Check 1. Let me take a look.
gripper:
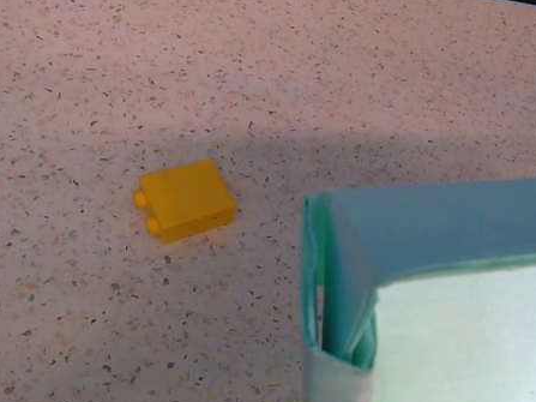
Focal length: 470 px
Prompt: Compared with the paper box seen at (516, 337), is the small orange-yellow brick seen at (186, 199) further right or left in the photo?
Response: Left

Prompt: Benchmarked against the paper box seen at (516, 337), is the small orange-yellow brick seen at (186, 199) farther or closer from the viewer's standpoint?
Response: Farther

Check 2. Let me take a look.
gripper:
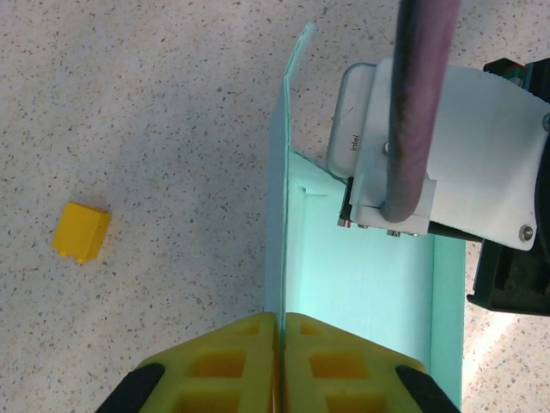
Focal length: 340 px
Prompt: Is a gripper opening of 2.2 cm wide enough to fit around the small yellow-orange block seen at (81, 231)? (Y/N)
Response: N

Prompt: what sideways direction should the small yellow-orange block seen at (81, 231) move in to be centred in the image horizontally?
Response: Right

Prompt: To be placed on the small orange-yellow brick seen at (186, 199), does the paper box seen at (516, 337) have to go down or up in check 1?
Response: Up

